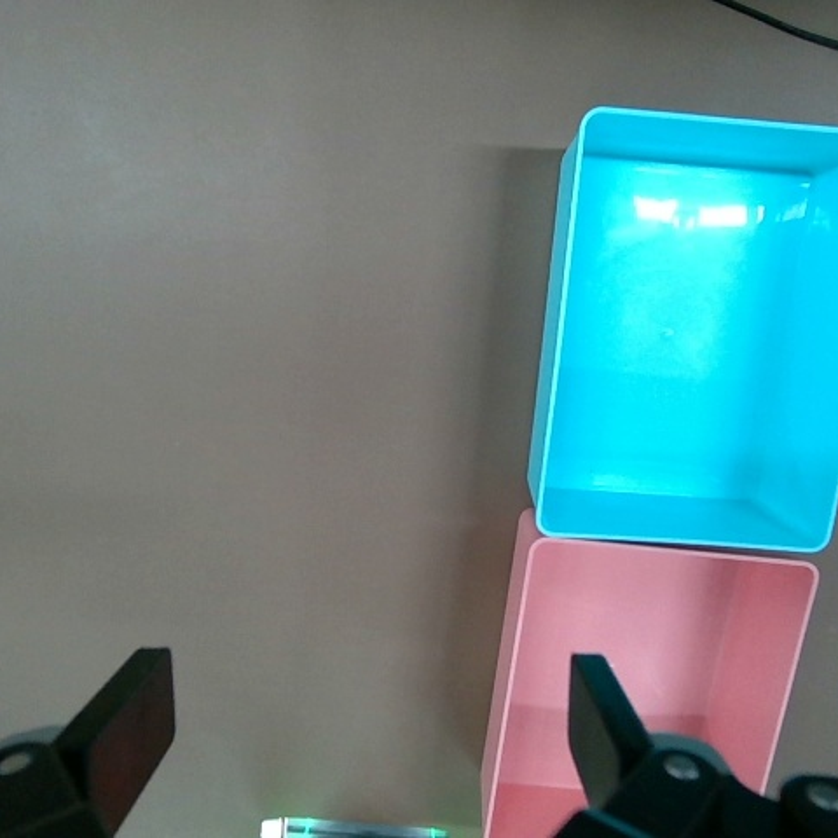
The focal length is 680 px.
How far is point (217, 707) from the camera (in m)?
0.675
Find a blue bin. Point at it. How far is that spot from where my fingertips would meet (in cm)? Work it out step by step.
Where the fingertips would meet: at (377, 667), depth ~ 16.4 cm
Blue bin: at (721, 245), depth ~ 59.1 cm
Ahead = object depth - fingertip depth = 59.1 - 16.4 = 42.7 cm
Right of the fingertips ~ 27.5 cm
Down from the fingertips ~ -21.5 cm
Distance = sqrt(ahead**2 + right**2 + down**2) = sqrt(42.7**2 + 27.5**2 + (-21.5)**2) = 55.2 cm
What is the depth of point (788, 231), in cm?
58.9
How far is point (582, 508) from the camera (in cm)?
59.3
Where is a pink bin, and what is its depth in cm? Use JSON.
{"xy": [699, 632], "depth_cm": 66.3}
